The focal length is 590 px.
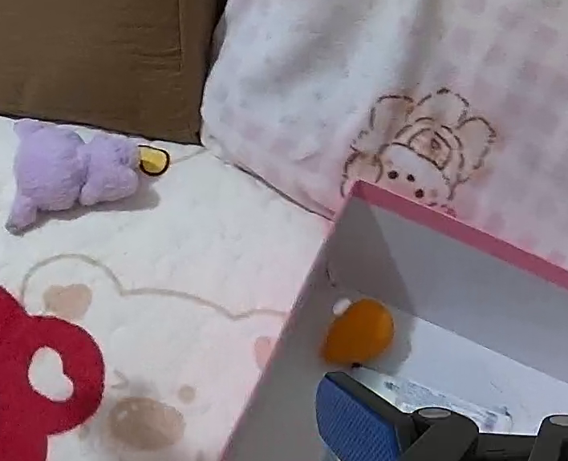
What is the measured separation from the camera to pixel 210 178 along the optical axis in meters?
0.489

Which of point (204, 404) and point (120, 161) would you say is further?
point (120, 161)

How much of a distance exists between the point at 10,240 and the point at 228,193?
0.176m

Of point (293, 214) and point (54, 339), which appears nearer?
point (54, 339)

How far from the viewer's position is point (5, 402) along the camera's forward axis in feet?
1.122

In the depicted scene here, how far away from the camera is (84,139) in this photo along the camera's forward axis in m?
0.488

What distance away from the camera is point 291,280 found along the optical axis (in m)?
0.443

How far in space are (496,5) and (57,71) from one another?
34.4cm

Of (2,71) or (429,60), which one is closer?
(429,60)

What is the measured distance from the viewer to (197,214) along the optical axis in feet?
1.523

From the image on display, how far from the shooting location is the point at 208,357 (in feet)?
1.289

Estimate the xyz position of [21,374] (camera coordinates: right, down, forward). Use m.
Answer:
(-0.169, 0.095, 0.358)

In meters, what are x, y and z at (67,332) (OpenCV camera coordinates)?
(-0.145, 0.069, 0.383)

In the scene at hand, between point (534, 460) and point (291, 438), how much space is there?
30.0cm

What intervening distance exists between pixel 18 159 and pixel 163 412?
226mm

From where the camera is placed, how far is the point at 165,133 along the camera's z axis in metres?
0.499

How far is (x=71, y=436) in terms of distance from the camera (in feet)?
1.114

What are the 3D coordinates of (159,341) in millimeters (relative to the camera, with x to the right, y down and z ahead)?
(-83, 75, 393)

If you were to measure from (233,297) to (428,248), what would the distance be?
0.141 meters

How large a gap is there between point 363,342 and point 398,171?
12.7 cm

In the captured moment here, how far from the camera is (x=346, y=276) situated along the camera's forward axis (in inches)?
17.22
